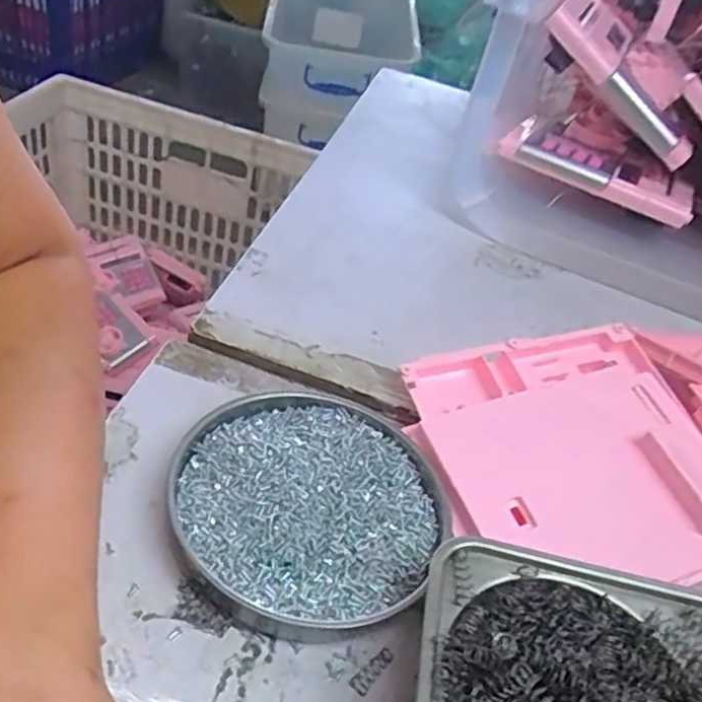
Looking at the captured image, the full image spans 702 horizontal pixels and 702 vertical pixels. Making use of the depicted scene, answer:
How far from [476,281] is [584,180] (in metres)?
0.143

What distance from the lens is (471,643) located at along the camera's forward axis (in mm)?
266

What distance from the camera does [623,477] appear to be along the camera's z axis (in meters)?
0.383

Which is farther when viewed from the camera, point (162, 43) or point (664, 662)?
point (162, 43)

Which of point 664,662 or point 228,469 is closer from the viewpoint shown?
point 664,662

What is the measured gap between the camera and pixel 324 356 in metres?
0.435

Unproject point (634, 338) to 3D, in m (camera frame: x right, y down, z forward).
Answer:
(0.178, -0.007, 0.459)

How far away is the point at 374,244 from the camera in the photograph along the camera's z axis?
580 millimetres

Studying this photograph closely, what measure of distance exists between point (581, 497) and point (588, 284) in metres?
0.255

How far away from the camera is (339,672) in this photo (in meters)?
0.297

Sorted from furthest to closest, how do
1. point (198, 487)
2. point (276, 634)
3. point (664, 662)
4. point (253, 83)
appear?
point (253, 83) > point (198, 487) > point (276, 634) > point (664, 662)

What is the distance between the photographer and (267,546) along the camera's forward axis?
32.2 cm

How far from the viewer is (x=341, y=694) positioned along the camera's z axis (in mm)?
291

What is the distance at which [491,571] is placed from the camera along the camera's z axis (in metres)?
0.296

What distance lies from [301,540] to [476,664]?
0.338ft

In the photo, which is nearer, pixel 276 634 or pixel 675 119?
pixel 276 634

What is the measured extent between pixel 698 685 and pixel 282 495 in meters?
0.186

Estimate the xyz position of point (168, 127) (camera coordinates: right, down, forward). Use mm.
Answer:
(-344, -419, 1314)

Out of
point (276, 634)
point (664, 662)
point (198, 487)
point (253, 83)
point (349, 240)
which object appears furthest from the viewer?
point (253, 83)

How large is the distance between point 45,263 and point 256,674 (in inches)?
7.95

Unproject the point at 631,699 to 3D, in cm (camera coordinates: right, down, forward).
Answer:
(10.1, 12.7, 25.6)

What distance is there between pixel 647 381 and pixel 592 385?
0.032 m

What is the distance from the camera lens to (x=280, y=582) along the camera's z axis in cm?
30.9
